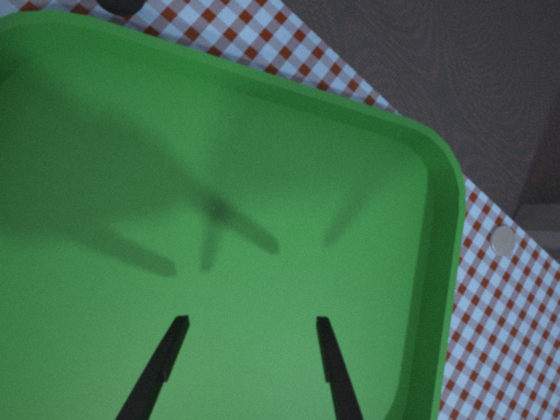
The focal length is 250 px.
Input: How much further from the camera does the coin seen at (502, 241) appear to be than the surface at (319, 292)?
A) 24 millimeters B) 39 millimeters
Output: B) 39 millimeters
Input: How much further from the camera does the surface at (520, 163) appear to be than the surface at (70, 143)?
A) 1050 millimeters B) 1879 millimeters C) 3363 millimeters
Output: A) 1050 millimeters
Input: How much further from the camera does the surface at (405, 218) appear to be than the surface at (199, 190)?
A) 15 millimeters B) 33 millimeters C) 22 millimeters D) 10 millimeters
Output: B) 33 millimeters
